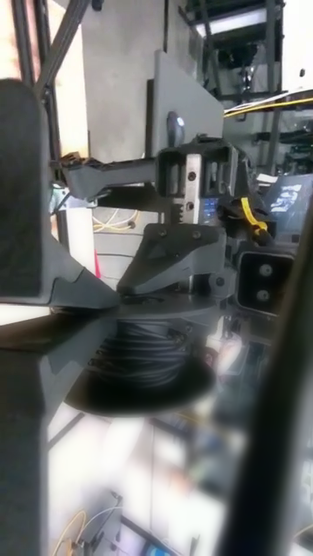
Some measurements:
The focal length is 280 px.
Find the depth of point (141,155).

about 7.6 ft

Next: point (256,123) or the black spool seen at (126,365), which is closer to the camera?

the black spool seen at (126,365)

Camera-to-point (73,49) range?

about 2.2 ft

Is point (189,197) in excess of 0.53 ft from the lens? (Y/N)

Y

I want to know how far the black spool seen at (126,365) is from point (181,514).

about 18.7 ft

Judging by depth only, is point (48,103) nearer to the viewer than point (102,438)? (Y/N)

Y

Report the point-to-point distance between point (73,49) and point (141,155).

about 5.6 ft

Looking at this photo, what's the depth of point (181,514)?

about 14.6 ft

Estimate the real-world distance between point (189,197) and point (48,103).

about 2.0 ft

